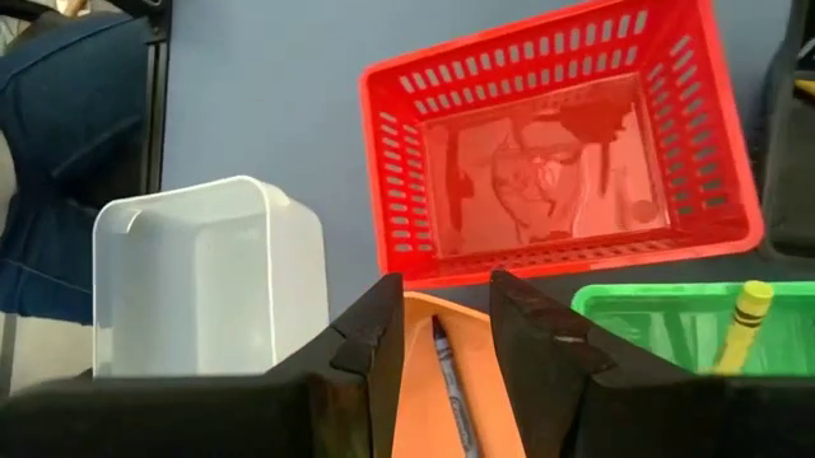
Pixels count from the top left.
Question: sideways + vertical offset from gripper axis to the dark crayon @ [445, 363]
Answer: 1 centimeter to the right, 10 centimeters down

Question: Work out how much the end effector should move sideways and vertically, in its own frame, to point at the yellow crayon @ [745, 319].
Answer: 11 centimeters to the right, 3 centimeters down

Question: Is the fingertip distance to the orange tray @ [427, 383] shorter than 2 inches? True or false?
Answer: False

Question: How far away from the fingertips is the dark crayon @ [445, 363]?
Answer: Roughly 13 centimeters

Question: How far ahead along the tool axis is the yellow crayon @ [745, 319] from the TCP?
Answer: Roughly 3 centimeters

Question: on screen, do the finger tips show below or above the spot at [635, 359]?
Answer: Above

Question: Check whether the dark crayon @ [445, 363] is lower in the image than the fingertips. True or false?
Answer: True

